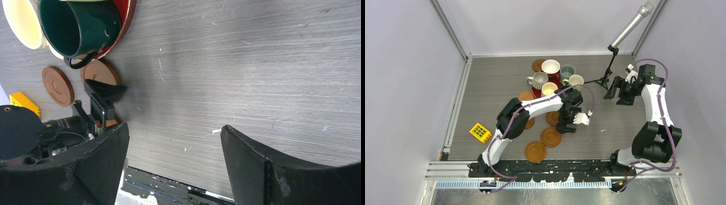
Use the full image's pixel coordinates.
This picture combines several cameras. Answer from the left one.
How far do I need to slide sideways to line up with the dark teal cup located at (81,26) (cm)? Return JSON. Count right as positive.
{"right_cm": -12.4}
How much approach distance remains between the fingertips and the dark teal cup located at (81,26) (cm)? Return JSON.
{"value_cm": 15.0}
